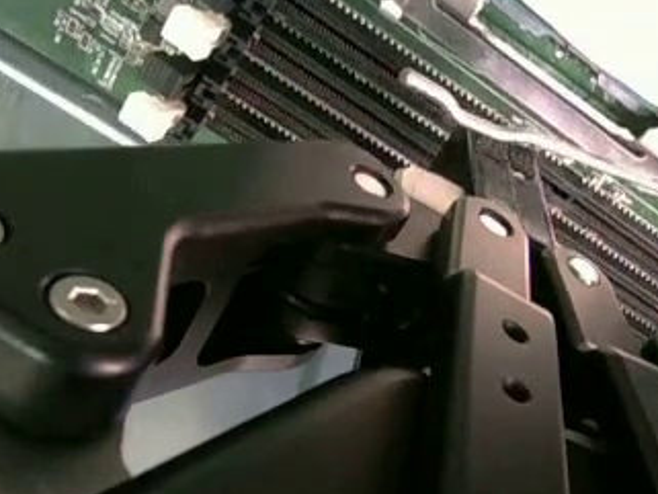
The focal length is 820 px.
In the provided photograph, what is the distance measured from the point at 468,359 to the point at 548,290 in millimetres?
40

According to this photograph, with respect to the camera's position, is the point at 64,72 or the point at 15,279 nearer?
the point at 15,279

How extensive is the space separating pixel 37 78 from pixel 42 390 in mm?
121

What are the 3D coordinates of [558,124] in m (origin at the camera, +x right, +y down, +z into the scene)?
(0.047, -0.025, 0.164)

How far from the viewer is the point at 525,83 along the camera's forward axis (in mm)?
160

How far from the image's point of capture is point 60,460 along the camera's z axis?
74 mm

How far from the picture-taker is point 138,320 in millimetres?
77

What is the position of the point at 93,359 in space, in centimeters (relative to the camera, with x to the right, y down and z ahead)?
(-2.0, 1.0, 7.2)

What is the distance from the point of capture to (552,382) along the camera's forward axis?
9.1 centimetres

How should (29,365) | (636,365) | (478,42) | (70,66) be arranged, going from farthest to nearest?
(70,66) > (478,42) > (636,365) > (29,365)

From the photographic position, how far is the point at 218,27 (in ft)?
0.492

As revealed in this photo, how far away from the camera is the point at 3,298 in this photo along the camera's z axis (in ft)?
0.237

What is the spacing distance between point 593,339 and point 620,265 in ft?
0.246

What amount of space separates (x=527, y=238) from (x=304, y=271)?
0.040m

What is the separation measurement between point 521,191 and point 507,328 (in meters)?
0.053

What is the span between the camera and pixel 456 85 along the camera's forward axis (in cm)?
16.4

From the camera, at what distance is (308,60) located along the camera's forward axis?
16.3cm

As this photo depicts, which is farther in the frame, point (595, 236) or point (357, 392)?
point (595, 236)

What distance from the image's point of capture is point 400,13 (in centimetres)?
15.5

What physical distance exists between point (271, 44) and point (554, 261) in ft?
0.235

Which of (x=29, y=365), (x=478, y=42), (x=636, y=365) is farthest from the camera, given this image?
(x=478, y=42)

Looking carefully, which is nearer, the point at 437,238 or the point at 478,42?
the point at 437,238

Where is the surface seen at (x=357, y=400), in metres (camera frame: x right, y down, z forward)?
(0.003, 0.016, 0.086)
